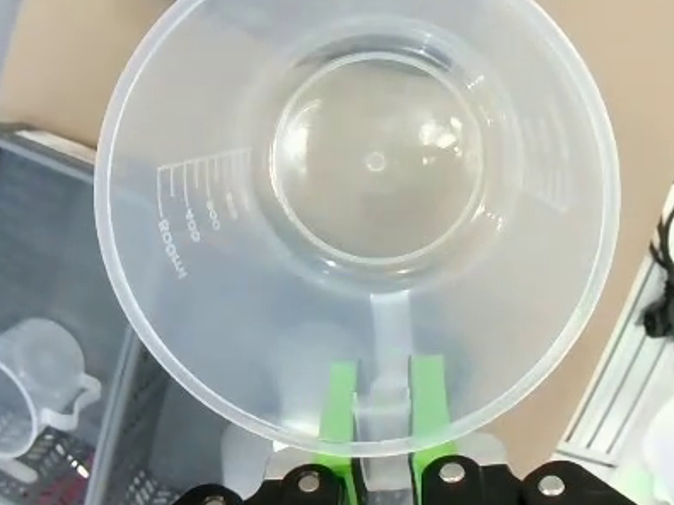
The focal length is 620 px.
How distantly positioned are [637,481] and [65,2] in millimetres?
820

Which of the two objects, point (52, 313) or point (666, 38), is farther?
point (52, 313)

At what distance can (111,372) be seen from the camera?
548mm

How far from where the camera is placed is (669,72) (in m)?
0.462

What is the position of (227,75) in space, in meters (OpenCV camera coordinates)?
(-0.025, -0.040, 0.135)

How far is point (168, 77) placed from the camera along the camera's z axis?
117 millimetres

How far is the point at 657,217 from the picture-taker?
0.491 m

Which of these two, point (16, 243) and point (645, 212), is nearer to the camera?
point (645, 212)

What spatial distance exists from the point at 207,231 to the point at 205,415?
0.445m

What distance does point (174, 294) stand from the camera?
0.430 feet

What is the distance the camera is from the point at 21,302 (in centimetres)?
54.3

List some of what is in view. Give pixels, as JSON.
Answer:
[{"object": "clear measuring beaker", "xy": [366, 154]}]

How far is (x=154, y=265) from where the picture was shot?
0.128 meters

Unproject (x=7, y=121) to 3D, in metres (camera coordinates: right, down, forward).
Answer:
(-0.306, -0.119, 0.511)

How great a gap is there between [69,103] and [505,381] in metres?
0.495

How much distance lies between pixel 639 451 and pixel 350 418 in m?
0.693

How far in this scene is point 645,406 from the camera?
672mm

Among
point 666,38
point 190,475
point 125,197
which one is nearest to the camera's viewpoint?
point 125,197
